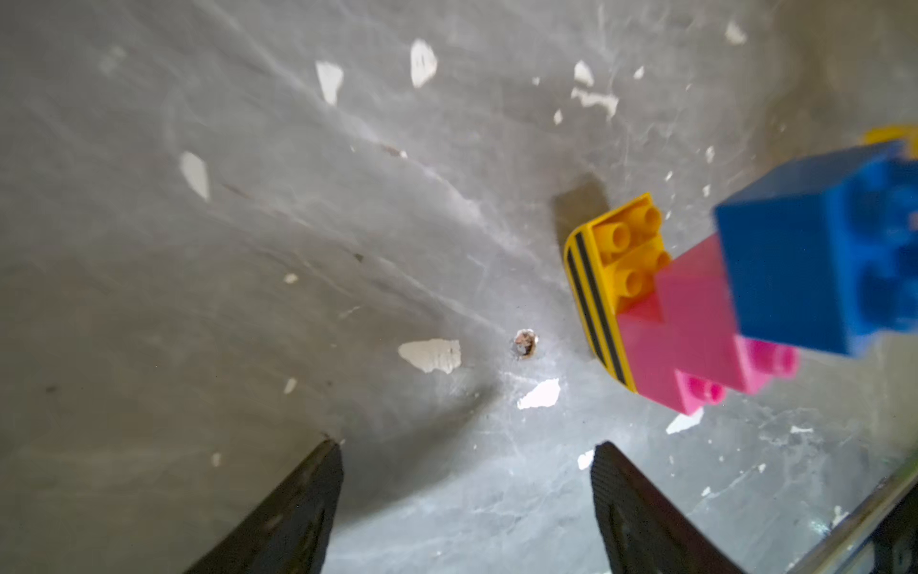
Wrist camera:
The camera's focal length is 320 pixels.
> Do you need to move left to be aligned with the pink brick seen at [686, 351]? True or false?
False.
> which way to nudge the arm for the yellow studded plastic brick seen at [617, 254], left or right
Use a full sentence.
The yellow studded plastic brick seen at [617, 254] lies to the gripper's right.
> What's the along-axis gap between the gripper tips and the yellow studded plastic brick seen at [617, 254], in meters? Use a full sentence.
In the pointing direction, the distance still to close between the jaws and the yellow studded plastic brick seen at [617, 254] is 0.042m.
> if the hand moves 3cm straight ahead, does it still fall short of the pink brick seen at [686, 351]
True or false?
False.
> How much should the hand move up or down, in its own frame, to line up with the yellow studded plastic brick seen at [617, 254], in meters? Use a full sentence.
The up/down move of the end effector in its own frame that lines it up with the yellow studded plastic brick seen at [617, 254] is 0.044m up.
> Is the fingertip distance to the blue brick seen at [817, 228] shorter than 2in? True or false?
False.
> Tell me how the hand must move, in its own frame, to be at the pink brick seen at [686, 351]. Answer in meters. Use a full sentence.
Measured from the fingertips in the tool frame, the pink brick seen at [686, 351] lies 0.065m right, 0.028m up and 0.012m forward.
